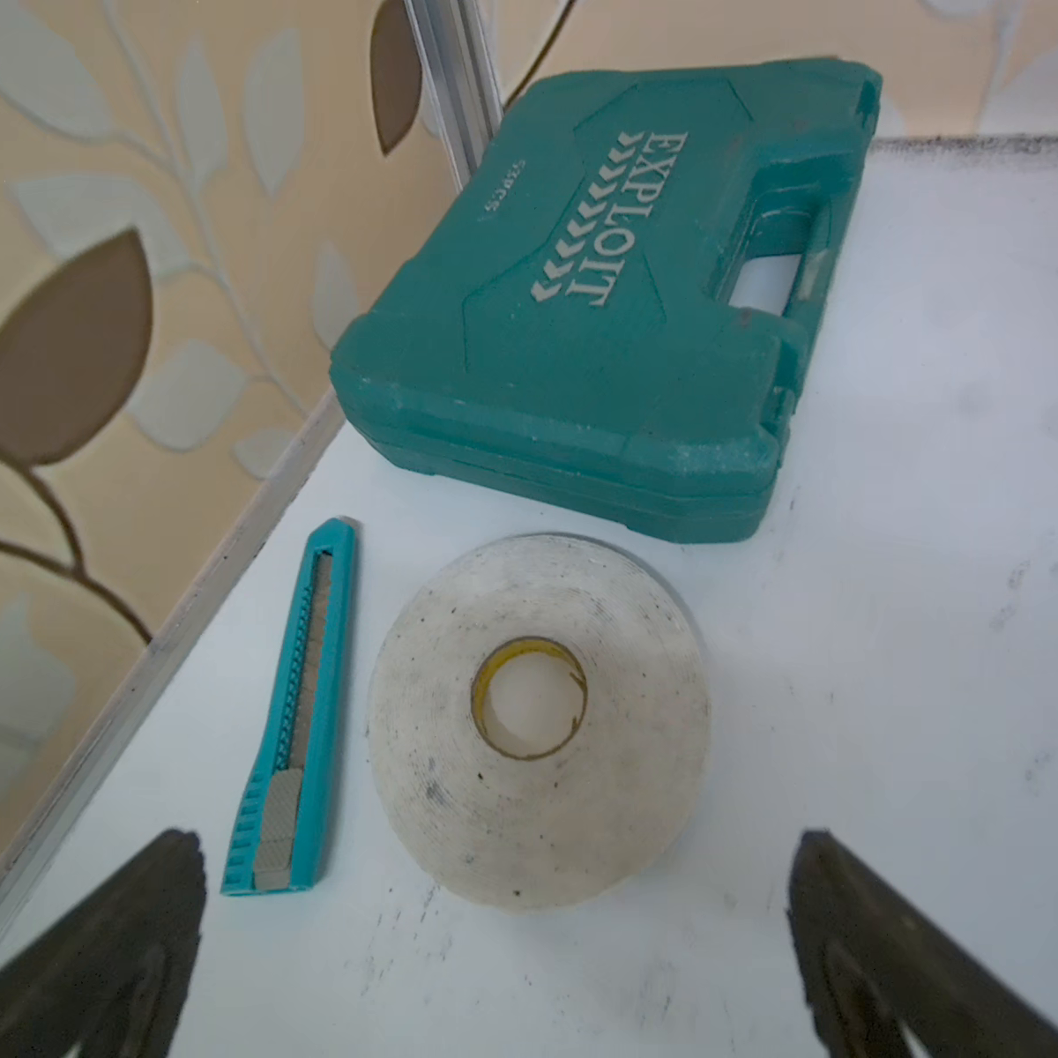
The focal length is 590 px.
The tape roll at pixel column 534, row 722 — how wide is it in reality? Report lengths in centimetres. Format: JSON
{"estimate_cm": 12}
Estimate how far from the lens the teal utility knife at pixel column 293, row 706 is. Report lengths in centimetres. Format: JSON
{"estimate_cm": 23}
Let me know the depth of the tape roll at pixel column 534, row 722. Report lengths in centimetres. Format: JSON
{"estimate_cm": 21}
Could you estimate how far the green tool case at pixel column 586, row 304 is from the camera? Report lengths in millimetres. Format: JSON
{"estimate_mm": 240}
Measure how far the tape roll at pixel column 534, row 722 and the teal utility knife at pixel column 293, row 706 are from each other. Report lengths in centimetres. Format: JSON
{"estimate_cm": 9}
